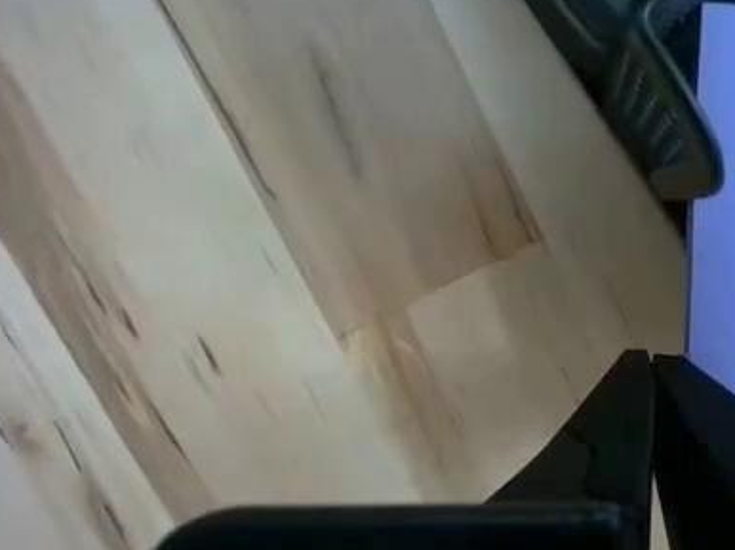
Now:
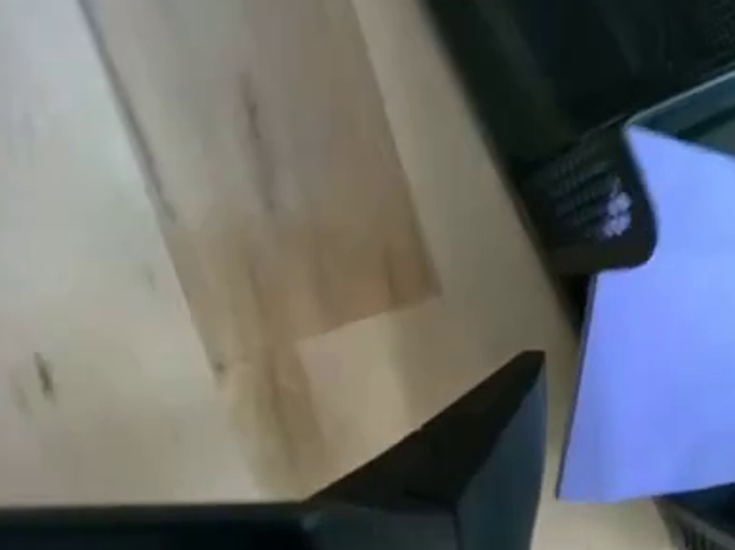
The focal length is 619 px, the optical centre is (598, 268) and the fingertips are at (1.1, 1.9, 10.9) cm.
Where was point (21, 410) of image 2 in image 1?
[200, 384]
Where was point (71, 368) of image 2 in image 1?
[227, 349]
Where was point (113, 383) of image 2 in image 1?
[260, 358]
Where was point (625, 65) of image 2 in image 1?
out of view
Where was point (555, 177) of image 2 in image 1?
[618, 94]
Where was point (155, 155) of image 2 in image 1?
[246, 141]
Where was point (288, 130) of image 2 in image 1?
[359, 91]
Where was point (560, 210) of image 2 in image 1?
[636, 130]
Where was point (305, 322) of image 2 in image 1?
[409, 288]
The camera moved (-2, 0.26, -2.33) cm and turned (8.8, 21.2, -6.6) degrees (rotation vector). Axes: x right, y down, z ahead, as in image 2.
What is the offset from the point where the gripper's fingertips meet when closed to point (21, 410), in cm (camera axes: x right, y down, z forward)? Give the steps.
Same point in image 1: (200, 384)
Lens distortion: small
Corrected for the turn = (200, 384) rotated by (-8.8, -21.2, 6.6) degrees = (-315, 475)
Parallax in x = -315 - 21 = -336 px
Pixels from centre = -315 - 598 = -913 px
Depth = (focal length × move right - pixels from centre × move ahead) / parallax = (619 × (-2) - (-913) × (-2.33)) / (-336) = (-1238 - 2127.29) / (-336) = -3365.29 / (-336) = 10.0 cm
Right of the camera ≈ -9.5 cm
Down from the camera ≈ 2.3 cm
Offset = (right, down, depth) - fingertips = (-9.5, 2.3, 10.0) - (1.1, 1.9, 10.9) = (-10.6, 0.4, -0.9) cm
Between the fingers? no
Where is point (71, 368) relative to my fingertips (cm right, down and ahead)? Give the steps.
Same point in image 1: (227, 349)
Lens distortion: small
Corrected for the turn = (227, 349) rotated by (-8.8, -21.2, 6.6) degrees = (-242, 423)
Parallax in x = -242 - 71 = -313 px
Pixels from centre = -242 - 598 = -840 px
Depth = (focal length × move right - pixels from centre × move ahead) / parallax = (619 × (-2) - (-840) × (-2.33)) / (-313) = (-1238 - 1957.2) / (-313) = -3195.2 / (-313) = 10.2 cm
Right of the camera = (x - centre x) × depth / focal length = (71 - 598) × 10.2 / 619 = -8.7 cm
Down from the camera = (y - centre y) × depth / focal length = (368 - 268) × 10.2 / 619 = 1.6 cm
Offset = (right, down, depth) - fingertips = (-8.7, 1.6, 10.2) - (1.1, 1.9, 10.9) = (-9.8, -0.3, -0.7) cm
Between the fingers? no
